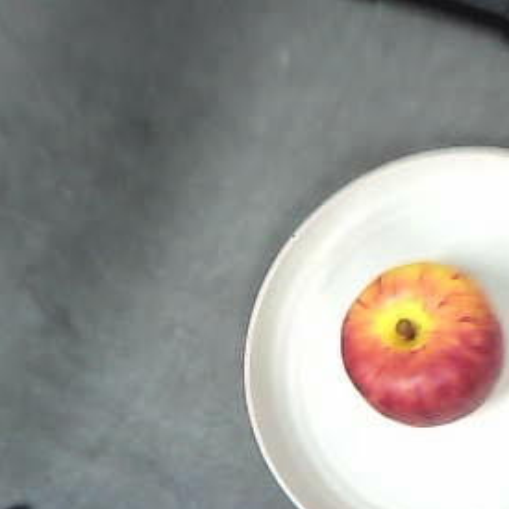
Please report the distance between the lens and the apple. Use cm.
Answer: 35.5
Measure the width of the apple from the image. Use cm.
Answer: 6.7
